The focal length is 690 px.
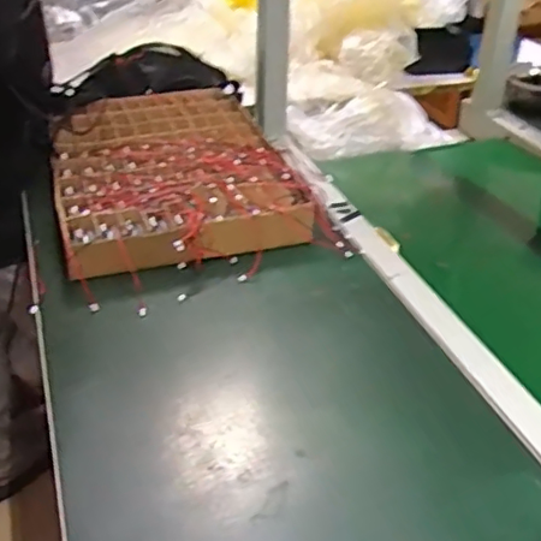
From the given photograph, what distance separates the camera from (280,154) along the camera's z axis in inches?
41.41

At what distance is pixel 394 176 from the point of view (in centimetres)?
135.1

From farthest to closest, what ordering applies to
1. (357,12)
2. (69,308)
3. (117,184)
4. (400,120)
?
(357,12), (400,120), (117,184), (69,308)

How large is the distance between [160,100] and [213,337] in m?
0.603

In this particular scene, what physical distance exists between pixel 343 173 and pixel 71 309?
2.143 ft

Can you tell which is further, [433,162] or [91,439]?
[433,162]

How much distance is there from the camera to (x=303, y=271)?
0.854 m

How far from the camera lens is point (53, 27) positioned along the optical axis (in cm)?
177.6

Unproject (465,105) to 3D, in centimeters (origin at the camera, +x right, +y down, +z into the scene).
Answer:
(40.0, -33.8, 139.6)

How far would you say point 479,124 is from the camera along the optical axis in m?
1.405

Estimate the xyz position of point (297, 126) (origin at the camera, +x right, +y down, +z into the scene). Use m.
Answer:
(0.049, -0.258, 1.233)

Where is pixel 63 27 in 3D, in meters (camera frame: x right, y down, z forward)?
(-0.528, -0.620, 1.761)

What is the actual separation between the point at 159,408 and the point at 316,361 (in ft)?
0.565

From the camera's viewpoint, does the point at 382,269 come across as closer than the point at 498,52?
Yes

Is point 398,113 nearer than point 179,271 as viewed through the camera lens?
No

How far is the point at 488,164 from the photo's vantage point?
133.6 centimetres

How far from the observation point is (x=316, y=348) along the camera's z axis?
2.472 ft

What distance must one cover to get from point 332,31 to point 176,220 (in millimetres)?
752

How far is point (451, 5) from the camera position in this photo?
5.237 ft

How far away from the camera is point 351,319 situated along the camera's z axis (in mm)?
783

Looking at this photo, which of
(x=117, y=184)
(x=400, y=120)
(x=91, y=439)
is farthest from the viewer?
(x=400, y=120)

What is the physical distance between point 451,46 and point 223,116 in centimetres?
61.8

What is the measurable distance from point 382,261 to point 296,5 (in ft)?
2.296
